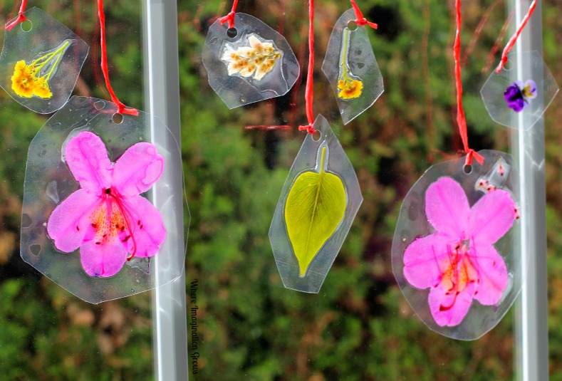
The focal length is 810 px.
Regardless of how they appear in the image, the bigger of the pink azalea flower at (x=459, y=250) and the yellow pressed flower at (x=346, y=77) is the pink azalea flower.
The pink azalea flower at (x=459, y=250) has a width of 49 mm.
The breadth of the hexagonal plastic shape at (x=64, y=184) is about 77 mm.
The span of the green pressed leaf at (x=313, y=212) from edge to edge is 30 mm.
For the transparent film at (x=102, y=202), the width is 76 mm.
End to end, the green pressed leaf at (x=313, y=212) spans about 67 mm.
